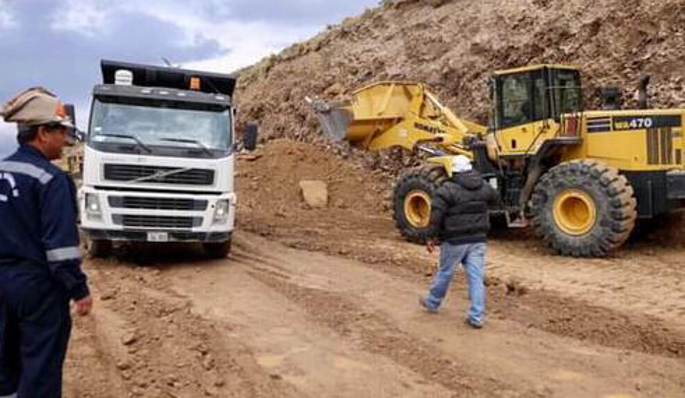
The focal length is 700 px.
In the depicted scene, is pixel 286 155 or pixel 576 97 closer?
pixel 576 97

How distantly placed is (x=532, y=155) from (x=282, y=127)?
43.6 feet

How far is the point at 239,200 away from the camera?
57.7 ft

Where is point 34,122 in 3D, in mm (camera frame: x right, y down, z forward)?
(-1713, -426, 4000)

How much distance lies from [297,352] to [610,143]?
683 centimetres

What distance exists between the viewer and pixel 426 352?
5965mm

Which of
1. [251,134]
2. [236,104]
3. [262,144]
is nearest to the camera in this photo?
[251,134]

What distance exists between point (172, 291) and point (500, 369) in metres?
4.40

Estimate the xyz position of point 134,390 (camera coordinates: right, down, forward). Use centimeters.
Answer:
(-153, 141, 523)

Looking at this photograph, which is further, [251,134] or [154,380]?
[251,134]

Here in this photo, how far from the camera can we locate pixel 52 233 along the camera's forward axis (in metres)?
3.85

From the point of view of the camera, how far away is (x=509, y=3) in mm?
19602

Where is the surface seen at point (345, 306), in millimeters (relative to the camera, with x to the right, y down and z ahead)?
(31, 1155, 7543)

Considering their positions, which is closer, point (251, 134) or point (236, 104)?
point (251, 134)

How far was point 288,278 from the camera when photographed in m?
9.12

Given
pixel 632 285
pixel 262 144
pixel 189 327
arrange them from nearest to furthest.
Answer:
pixel 189 327
pixel 632 285
pixel 262 144

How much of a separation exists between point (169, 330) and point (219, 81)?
6007 millimetres

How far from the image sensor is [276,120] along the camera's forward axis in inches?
942

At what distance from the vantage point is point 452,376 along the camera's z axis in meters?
5.42

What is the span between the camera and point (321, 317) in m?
7.13

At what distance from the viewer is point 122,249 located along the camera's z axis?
11.4m

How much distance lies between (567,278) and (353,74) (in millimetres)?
14756

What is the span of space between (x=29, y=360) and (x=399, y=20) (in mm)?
20926
